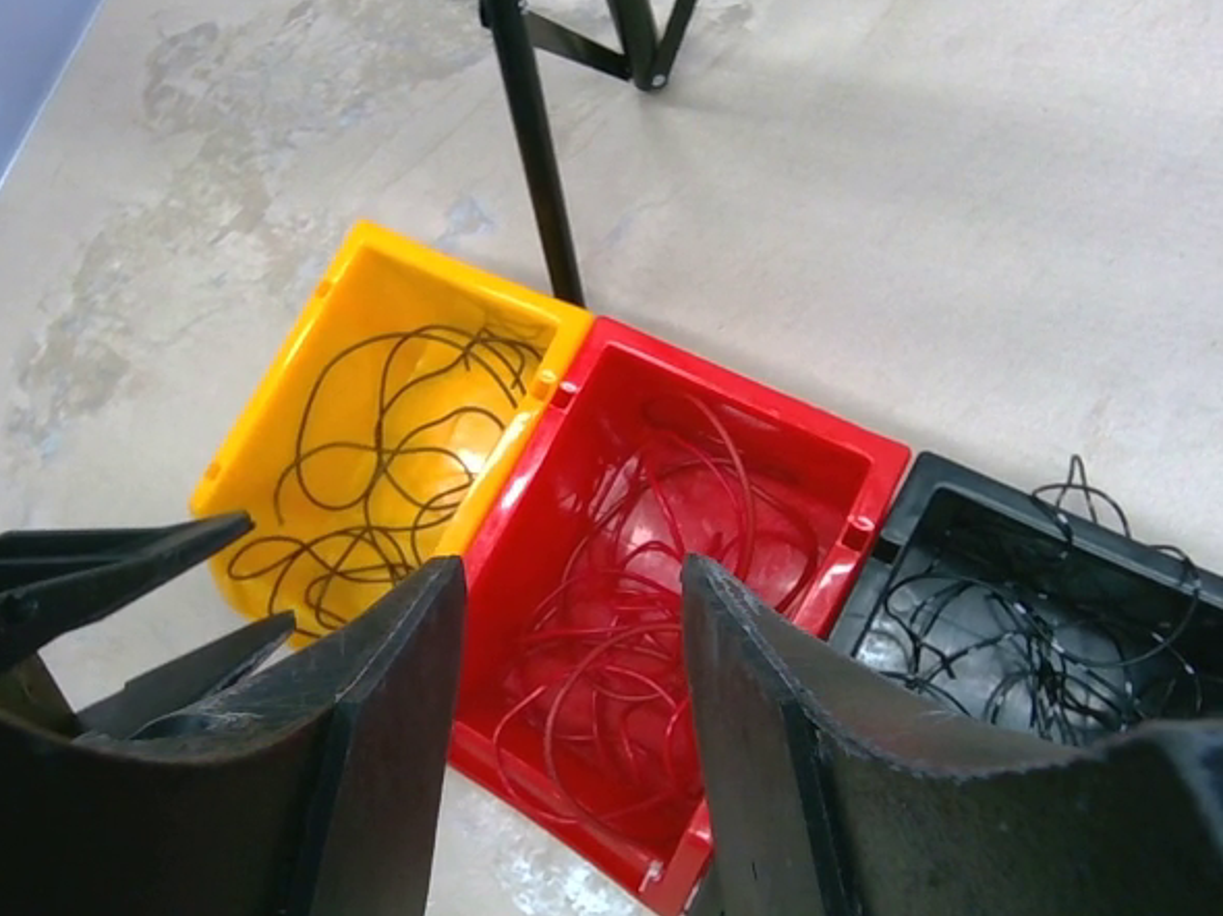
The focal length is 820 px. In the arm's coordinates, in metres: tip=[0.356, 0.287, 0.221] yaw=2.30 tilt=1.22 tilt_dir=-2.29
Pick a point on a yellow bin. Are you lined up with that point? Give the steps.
Yellow bin: at (367, 454)
Spot straight below the gripper: (724, 672)
Offset right in the picture ≈ -0.167 m
Offset up in the picture ≈ 0.107 m
Picture right, in the arm's axes = (cos(yaw), sin(yaw)) = (cos(2.30), sin(2.30)) = (-0.666, 0.746)
Picture up, in the arm's axes = (-sin(yaw), cos(yaw)) = (-0.746, -0.666)
Move = offset right × picture right + offset up × picture up = -0.167 × (-0.666, 0.746) + 0.107 × (-0.746, -0.666) = (0.031, -0.196) m
Target = tip + move = (0.356, 0.287) + (0.031, -0.196) = (0.387, 0.091) m
Distance to move = √(0.031² + (-0.196)²) = 0.198 m
Lined up (within 0.02 m)? 0.198 ≥ 0.02, so no
